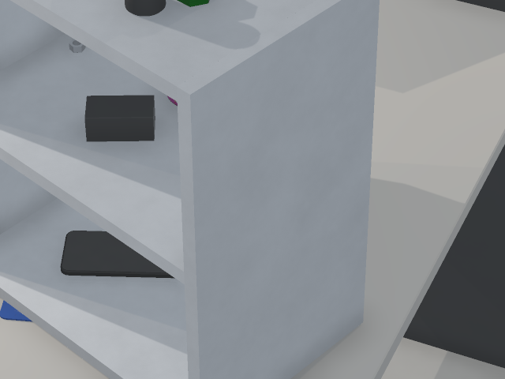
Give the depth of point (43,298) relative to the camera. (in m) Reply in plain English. Point (43,298) is at a depth of 2.1 meters.
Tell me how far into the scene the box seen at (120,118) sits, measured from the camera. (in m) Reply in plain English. From where the picture was taken, the box seen at (120,118) is about 1.9 meters away.
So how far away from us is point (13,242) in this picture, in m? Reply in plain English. The camera depth at point (13,242) is 2.1 meters.
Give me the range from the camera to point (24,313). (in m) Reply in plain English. The camera depth at point (24,313) is 2.1 meters.
